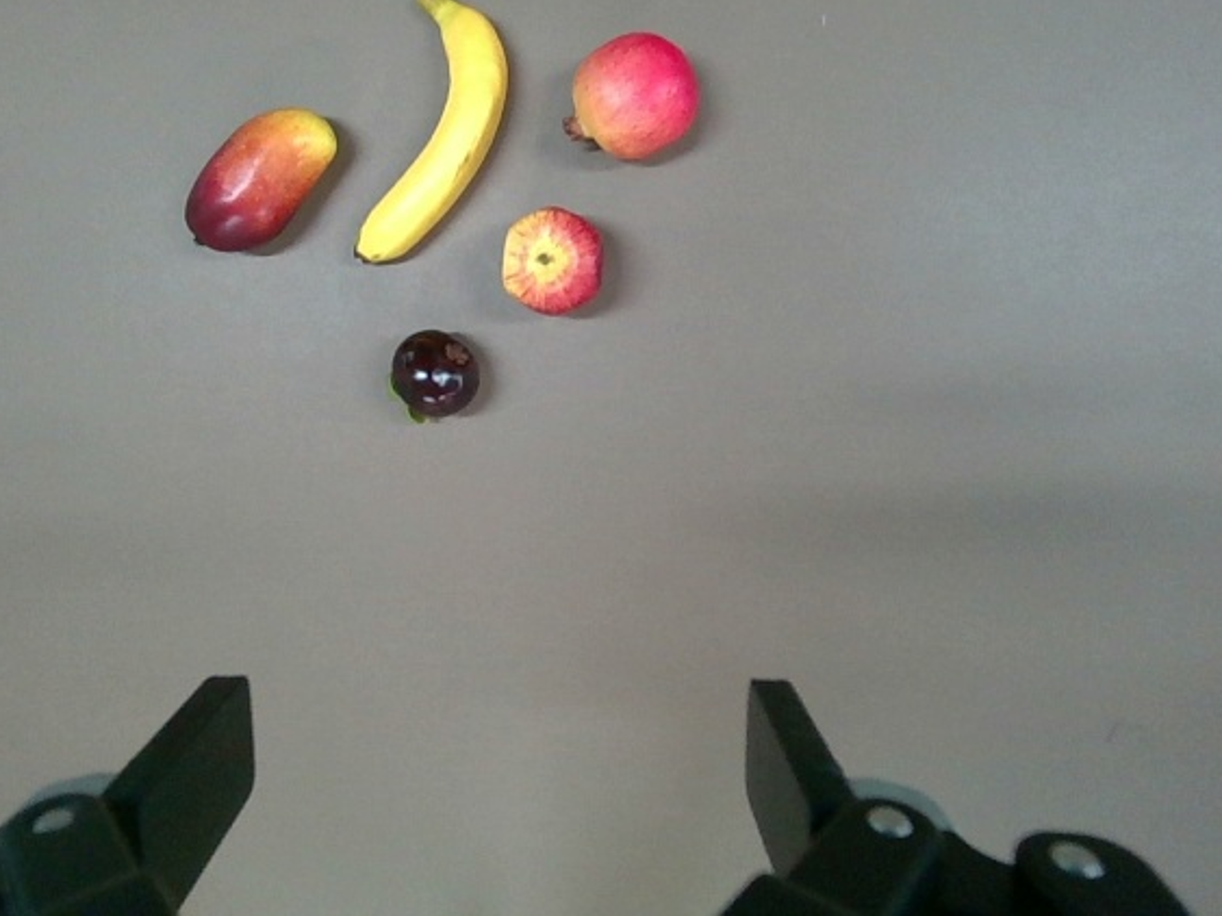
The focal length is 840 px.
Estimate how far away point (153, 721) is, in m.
0.680
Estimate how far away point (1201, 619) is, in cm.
56.9
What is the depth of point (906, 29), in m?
0.548
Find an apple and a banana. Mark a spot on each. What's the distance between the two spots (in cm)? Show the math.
Apple: at (550, 259), depth ≈ 53.4 cm
Banana: at (439, 135), depth ≈ 55.7 cm
Offset in the image plane ≈ 11.4 cm
Depth offset = 55.7 − 53.4 = 2.3 cm
Straight-line distance = √(offset in the image plane² + depth offset²) = √(11.4² + 2.3²) = 11.6 cm
